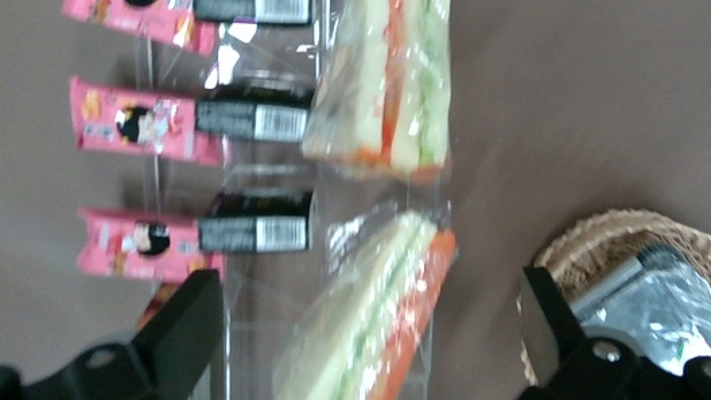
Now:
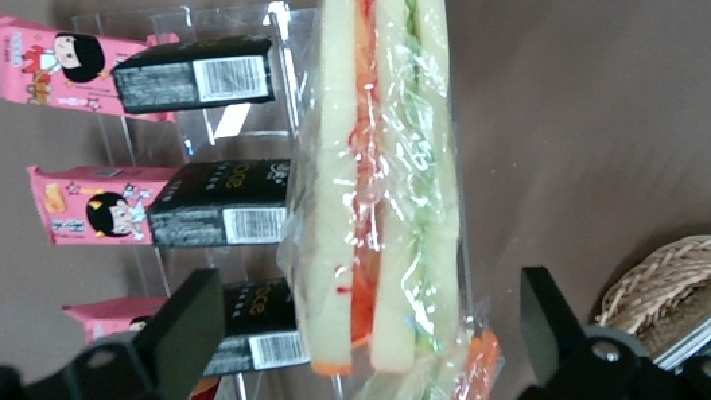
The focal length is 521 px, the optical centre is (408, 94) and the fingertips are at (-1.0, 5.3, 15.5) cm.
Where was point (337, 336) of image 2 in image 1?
[373, 136]
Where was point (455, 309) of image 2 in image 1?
[445, 145]
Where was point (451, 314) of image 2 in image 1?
[443, 147]
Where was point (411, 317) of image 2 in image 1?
[418, 139]
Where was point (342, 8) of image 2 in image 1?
out of view
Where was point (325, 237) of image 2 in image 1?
[366, 82]
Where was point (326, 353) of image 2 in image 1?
[365, 142]
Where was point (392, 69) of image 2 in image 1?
out of view
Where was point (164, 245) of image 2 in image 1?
[204, 132]
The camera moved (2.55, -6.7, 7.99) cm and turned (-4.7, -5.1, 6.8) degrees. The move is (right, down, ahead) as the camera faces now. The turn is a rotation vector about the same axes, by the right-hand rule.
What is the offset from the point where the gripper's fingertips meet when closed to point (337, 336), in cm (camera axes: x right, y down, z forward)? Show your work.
Match in image 1: (373, 136)
Lens distortion: small
Corrected for the turn = (373, 136) rotated by (4.7, 5.1, -6.8) degrees = (422, 94)
Parallax in y = 94 - 336 = -242 px
Pixels from centre = 94 - 94 = 0 px
Depth = (focal length * move down - pixels from centre * move ahead) / parallax = (521 * (-6.7) - 0 * 7.99) / (-242) = (-3490.7 - 0) / (-242) = -3490.7 / (-242) = 14.4 cm
Right of the camera = (x - centre x) * depth / focal length = (337 - 408) * 14.4 / 521 = -2.0 cm
Down from the camera = (y - centre y) * depth / focal length = (336 - 94) * 14.4 / 521 = 6.7 cm
Offset = (right, down, depth) - fingertips = (-2.0, 6.7, 14.4) - (-1.0, 5.3, 15.5) = (-1.0, 1.4, -1.1) cm
Between the fingers? maybe
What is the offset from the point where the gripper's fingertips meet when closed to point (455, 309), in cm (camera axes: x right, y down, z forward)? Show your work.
Match in image 1: (445, 145)
Lens distortion: small
Corrected for the turn = (445, 145) rotated by (4.7, 5.1, -6.8) degrees = (495, 95)
Parallax in y = 95 - 309 = -214 px
Pixels from centre = 95 - 94 = 1 px
Depth = (focal length * move down - pixels from centre * move ahead) / parallax = (521 * (-6.7) - 1 * 7.99) / (-214) = (-3490.7 - 7.99) / (-214) = -3498.69 / (-214) = 16.3 cm
Right of the camera = (x - centre x) * depth / focal length = (455 - 408) * 16.3 / 521 = 1.5 cm
Down from the camera = (y - centre y) * depth / focal length = (309 - 94) * 16.3 / 521 = 6.7 cm
Offset = (right, down, depth) - fingertips = (1.5, 6.7, 16.3) - (-1.0, 5.3, 15.5) = (2.5, 1.4, 0.8) cm
Between the fingers? maybe
